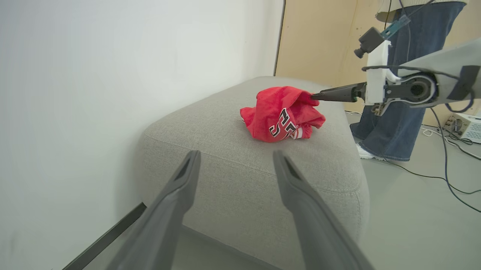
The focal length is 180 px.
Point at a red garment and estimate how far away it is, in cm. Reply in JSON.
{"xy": [283, 116], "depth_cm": 32.2}
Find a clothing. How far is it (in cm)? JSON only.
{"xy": [386, 132], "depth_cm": 90.5}
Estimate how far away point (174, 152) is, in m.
0.39
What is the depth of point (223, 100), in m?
0.58
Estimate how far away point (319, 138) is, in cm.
40.2
